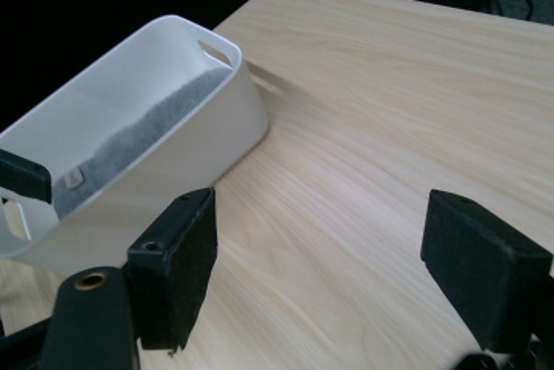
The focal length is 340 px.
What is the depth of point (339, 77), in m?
0.393
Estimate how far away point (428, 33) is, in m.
0.387
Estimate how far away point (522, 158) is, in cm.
27.3
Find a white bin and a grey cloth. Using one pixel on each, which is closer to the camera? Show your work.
White bin: pixel (57, 136), depth ≈ 40.4 cm
Grey cloth: pixel (130, 142), depth ≈ 34.1 cm
Comparison: 34.1 < 40.4
Answer: grey cloth
